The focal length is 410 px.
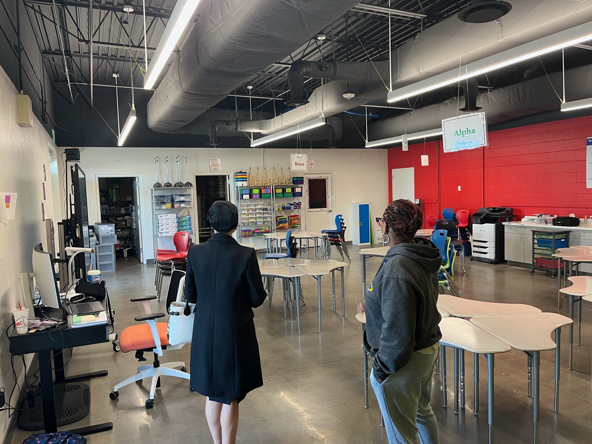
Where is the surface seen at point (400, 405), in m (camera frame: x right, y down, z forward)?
(0.48, 0.83, 1.88)

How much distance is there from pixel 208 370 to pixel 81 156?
9202mm

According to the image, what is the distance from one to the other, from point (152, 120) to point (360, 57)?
4524mm

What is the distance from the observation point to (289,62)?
786cm

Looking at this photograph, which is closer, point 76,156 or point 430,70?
point 430,70

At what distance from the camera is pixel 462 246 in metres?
8.30

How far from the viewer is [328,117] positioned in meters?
11.4

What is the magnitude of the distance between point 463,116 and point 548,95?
224 centimetres

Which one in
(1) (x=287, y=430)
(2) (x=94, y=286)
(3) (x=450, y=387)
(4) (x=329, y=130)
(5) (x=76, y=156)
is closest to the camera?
(1) (x=287, y=430)

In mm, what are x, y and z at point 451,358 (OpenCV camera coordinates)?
(1515, 1331, 4035)

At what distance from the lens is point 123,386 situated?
3.64 metres

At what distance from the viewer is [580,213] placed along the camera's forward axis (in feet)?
27.0

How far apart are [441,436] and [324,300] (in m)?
3.75

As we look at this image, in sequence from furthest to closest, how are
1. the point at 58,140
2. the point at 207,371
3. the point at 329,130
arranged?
the point at 329,130 → the point at 58,140 → the point at 207,371

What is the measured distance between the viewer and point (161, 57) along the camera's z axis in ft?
12.4

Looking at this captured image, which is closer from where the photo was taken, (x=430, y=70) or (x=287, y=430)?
(x=287, y=430)

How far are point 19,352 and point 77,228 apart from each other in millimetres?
2806

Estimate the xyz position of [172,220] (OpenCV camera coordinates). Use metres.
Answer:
(-3.18, -0.05, 10.66)

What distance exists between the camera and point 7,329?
290 cm

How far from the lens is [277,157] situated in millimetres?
12211

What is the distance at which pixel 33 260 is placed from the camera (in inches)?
116

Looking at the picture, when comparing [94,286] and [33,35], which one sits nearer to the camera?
[94,286]

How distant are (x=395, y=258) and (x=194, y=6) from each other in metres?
2.12
